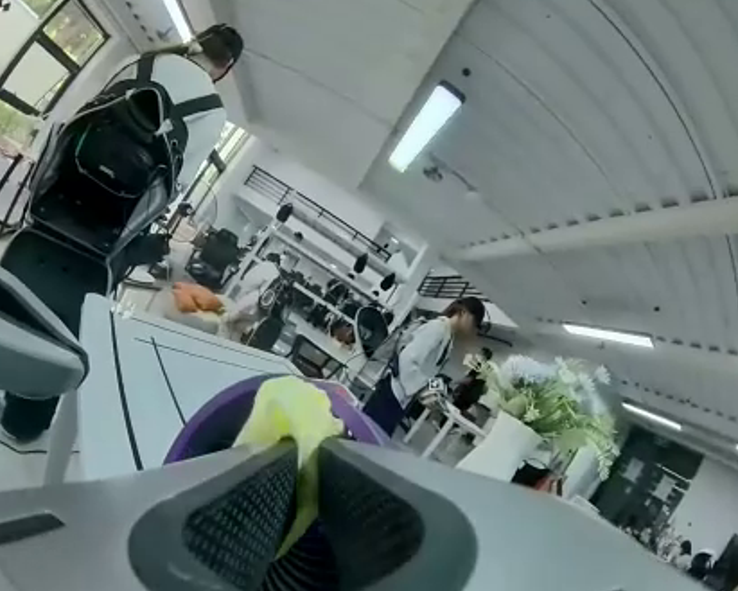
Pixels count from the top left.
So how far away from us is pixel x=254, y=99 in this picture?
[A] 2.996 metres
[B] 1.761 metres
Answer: [A] 2.996 metres
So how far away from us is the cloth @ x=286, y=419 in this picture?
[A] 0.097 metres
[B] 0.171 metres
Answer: [A] 0.097 metres
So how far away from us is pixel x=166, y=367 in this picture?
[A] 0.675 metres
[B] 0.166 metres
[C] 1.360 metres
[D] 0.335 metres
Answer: [D] 0.335 metres
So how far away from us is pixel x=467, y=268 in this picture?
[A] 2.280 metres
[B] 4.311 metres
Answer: [B] 4.311 metres
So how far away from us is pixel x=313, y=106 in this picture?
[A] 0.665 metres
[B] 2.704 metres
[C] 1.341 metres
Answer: [B] 2.704 metres
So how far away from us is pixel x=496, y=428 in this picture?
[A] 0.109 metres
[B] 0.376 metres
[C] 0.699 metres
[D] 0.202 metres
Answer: [B] 0.376 metres
